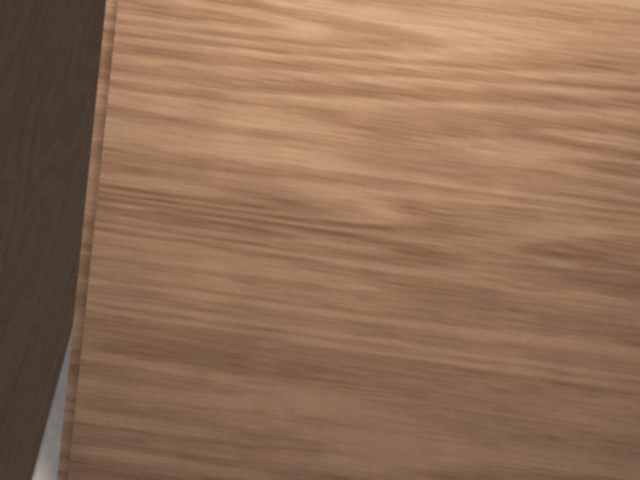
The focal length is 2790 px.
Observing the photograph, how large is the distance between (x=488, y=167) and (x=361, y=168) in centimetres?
8.0

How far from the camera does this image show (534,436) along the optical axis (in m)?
1.86

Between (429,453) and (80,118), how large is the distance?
2068 mm

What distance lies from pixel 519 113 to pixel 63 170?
2.05m

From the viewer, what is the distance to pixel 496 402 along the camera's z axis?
72.65 inches

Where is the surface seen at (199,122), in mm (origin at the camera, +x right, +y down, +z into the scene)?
(-76, -74, 1757)

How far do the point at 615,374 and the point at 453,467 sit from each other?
0.13 metres

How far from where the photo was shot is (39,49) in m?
4.04

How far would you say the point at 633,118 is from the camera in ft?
5.70

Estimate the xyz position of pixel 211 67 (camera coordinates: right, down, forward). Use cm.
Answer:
(-6.8, -10.8, 173.7)

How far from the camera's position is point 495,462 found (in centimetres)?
186.9

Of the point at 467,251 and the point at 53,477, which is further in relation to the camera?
the point at 53,477

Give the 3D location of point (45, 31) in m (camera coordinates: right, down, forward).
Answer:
(-0.403, -0.306, 4.091)

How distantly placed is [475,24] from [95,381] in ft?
1.20

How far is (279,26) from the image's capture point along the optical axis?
5.645 ft

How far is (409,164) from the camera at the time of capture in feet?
5.78

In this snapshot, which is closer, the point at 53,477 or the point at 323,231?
the point at 323,231

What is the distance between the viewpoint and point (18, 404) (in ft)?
10.64

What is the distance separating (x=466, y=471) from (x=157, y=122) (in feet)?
1.07

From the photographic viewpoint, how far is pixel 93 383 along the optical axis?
6.097 ft
